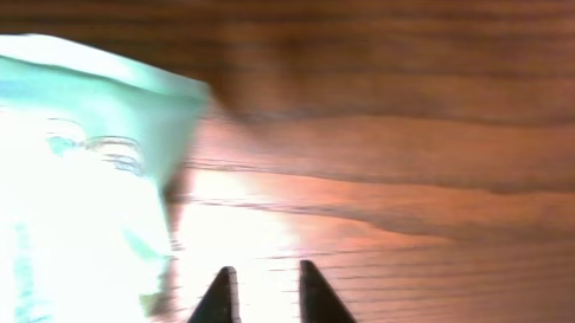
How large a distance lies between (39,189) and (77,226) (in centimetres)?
1.8

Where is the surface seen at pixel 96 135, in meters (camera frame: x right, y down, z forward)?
(-0.064, -0.009, 0.123)

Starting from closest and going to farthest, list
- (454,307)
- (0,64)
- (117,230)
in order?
(0,64), (117,230), (454,307)

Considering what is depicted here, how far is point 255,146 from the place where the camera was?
0.133 metres

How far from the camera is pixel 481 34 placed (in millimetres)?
129

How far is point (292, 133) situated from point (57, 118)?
7.8 cm

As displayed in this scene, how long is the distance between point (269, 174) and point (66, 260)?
8.2 cm

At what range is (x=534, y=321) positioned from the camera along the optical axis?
0.172 metres

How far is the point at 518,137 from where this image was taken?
0.467 feet

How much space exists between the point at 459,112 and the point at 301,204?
0.208 ft

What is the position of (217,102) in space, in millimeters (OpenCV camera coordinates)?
(-23, -20, 127)

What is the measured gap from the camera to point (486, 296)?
16.5 centimetres

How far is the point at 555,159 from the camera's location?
147 mm

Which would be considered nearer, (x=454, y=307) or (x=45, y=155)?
(x=45, y=155)

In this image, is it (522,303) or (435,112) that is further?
(522,303)

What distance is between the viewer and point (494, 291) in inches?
6.48

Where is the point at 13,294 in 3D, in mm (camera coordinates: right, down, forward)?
(-105, 51, 139)

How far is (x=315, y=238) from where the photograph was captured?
14.8cm

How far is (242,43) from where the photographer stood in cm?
12.2

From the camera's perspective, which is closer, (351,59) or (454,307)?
(351,59)

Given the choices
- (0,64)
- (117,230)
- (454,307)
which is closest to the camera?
(0,64)

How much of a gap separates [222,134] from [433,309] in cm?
11.4
